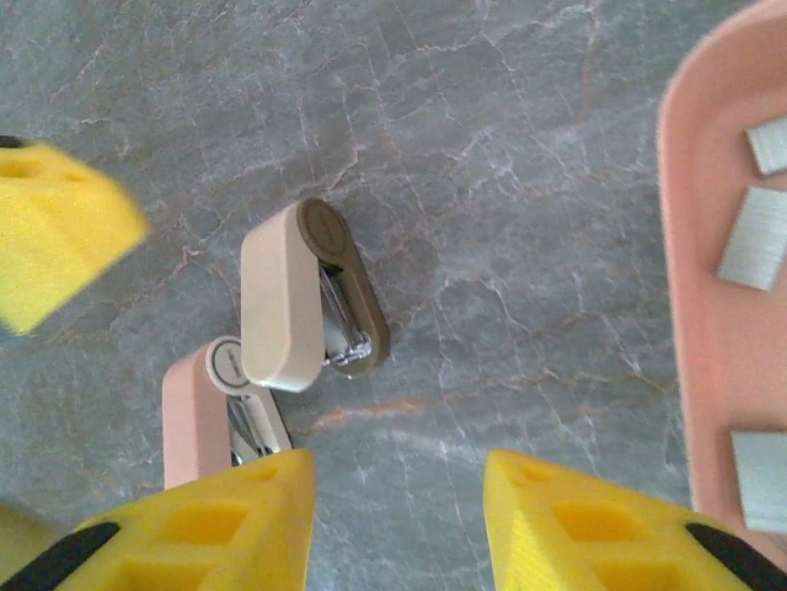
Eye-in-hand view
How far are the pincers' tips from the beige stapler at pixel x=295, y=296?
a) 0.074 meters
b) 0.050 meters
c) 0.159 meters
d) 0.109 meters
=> a
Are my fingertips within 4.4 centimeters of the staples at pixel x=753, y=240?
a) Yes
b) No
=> b
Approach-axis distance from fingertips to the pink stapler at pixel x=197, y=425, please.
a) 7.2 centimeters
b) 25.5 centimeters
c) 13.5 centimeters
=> a
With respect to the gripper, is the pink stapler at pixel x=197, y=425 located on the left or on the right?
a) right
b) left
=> b
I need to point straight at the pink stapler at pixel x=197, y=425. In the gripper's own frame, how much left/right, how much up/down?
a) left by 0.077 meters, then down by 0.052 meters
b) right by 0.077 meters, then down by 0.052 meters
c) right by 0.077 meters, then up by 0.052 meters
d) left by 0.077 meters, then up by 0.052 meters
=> a
